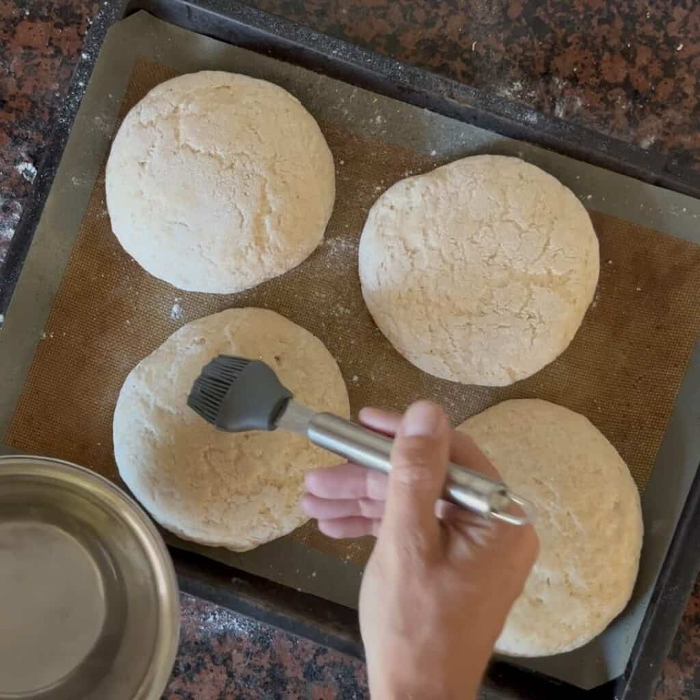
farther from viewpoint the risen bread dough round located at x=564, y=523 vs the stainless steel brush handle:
risen bread dough round
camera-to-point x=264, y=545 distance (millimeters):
714
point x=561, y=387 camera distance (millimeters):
729
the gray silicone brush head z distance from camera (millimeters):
623
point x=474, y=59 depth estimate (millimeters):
747
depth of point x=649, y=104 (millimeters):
749
